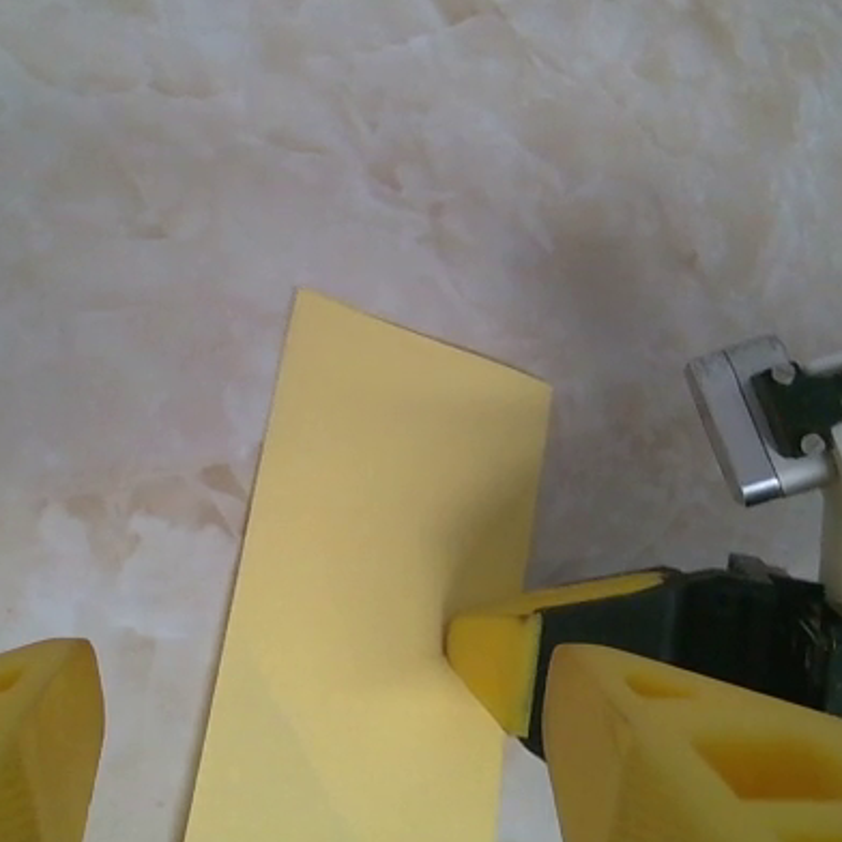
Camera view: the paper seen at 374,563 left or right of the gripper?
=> right
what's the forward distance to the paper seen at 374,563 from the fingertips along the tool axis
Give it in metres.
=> 0.129
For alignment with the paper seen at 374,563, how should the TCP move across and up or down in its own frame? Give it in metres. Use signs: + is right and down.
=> (0.015, 0.086)
